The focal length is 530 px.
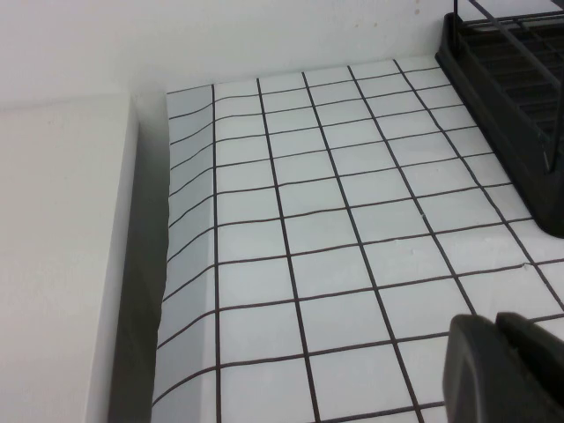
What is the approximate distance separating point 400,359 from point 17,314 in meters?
0.228

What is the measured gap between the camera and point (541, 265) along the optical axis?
325 mm

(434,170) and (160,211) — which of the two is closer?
(434,170)

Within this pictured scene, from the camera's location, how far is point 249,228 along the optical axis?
1.219 feet

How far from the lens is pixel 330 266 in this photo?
336 millimetres

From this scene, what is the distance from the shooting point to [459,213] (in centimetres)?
36.6

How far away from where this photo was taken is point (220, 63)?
0.550m

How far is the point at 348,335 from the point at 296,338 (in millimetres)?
28

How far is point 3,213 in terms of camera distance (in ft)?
1.353

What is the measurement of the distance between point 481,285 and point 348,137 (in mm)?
186

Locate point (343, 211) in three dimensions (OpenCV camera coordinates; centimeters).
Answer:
(4.2, -0.3, 37.7)

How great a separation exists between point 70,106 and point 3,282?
254 mm

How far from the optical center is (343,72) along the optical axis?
0.555 metres

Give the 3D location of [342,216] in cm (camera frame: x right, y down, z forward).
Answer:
(4.1, 0.0, 37.3)

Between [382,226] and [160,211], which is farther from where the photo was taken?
[160,211]

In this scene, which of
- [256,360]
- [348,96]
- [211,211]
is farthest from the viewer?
[348,96]

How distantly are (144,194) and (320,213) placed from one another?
30.8cm

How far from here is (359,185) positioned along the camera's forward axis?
400mm

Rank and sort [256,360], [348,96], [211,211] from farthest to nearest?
[348,96] → [211,211] → [256,360]

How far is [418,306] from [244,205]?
0.149 m

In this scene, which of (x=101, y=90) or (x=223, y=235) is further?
(x=101, y=90)

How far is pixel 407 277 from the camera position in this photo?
32.3 cm

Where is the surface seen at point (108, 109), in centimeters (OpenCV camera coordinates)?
(-17.5, -10.7, 53.8)
